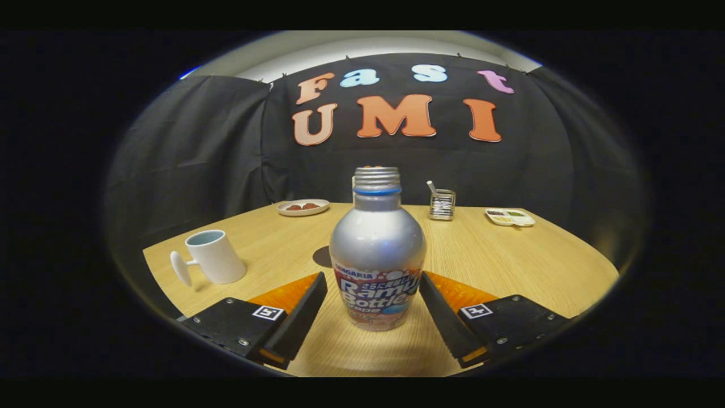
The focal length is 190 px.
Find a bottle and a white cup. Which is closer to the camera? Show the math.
Bottle: at (378, 239), depth ≈ 11.0 cm
White cup: at (212, 253), depth ≈ 19.1 cm
Depths: 11.0 < 19.1
Closer: bottle
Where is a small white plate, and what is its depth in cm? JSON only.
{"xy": [293, 213], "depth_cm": 61.0}
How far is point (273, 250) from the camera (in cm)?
35.1
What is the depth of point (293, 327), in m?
0.075
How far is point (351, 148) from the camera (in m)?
0.851
